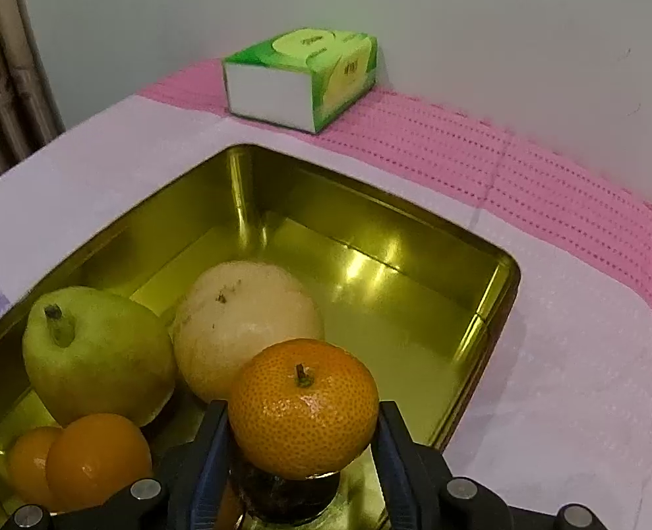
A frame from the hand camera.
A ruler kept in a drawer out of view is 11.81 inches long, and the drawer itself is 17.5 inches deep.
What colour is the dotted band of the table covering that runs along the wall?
The dotted band is pink.
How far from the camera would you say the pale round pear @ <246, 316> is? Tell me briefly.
About 14.8 centimeters from the camera.
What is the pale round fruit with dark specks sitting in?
It is sitting in a shiny gold-coloured metal tray.
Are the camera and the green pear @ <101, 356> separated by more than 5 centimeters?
yep
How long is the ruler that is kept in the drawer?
11.81 inches
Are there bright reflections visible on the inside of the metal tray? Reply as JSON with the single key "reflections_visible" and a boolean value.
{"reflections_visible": true}
